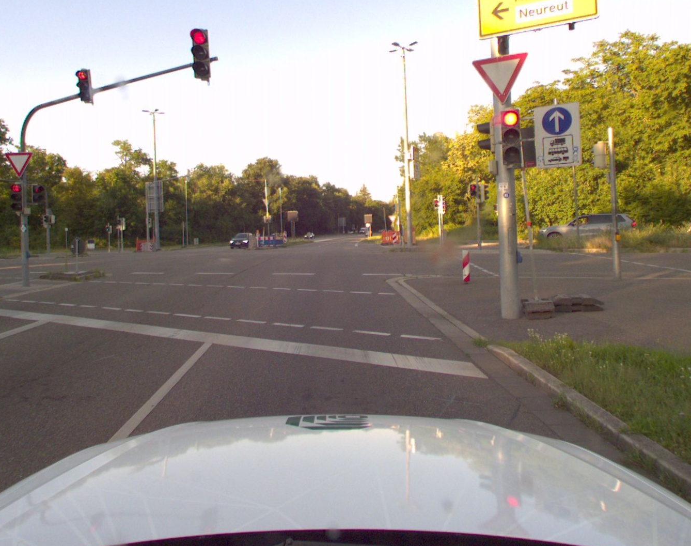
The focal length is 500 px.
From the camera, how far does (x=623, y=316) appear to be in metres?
7.61

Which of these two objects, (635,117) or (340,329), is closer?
(340,329)

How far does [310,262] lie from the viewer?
2026cm

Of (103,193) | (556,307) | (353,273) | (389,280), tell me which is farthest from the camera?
(103,193)

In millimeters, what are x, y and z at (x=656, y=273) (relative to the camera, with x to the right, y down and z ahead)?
(7806, -45, 13143)

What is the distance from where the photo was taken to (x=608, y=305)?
8.55 meters

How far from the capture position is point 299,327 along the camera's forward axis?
25.0ft

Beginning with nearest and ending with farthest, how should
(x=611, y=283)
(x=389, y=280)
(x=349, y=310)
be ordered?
(x=349, y=310) → (x=611, y=283) → (x=389, y=280)

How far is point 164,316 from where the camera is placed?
29.0 feet

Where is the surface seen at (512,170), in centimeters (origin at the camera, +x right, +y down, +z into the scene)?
(257, -159, 784)

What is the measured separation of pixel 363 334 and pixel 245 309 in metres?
3.14

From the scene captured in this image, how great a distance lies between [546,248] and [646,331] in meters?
16.6

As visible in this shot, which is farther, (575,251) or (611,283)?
(575,251)

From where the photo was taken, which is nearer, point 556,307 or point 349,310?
point 556,307

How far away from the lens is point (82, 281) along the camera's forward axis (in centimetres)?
1591

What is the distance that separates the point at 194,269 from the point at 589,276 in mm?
13369

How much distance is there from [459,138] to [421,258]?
167 ft

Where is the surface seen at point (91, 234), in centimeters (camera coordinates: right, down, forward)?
(-3497, -522, 6664)

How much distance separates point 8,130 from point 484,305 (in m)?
84.5

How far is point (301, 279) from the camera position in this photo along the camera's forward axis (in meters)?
14.3

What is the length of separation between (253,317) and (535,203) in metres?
40.8

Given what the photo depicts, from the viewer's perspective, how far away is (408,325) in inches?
304

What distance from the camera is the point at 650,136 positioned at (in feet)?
151
